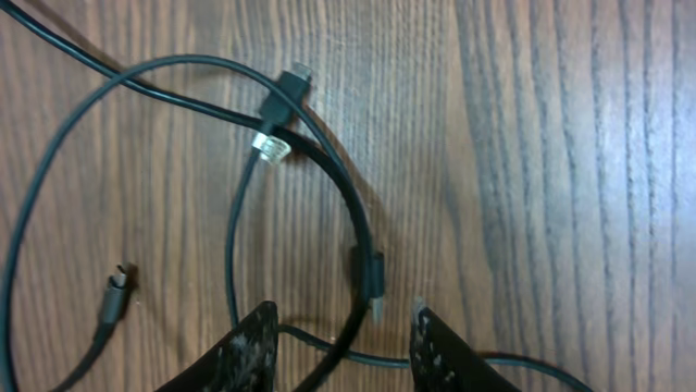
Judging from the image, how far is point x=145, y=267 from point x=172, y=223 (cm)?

About 2.7 centimeters

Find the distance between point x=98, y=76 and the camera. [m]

About 0.164 meters

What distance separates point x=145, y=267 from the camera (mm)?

About 170 millimeters

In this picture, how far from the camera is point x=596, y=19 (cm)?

About 12.8 centimeters

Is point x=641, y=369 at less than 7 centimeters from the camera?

No

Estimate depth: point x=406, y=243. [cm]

About 14.8 centimeters

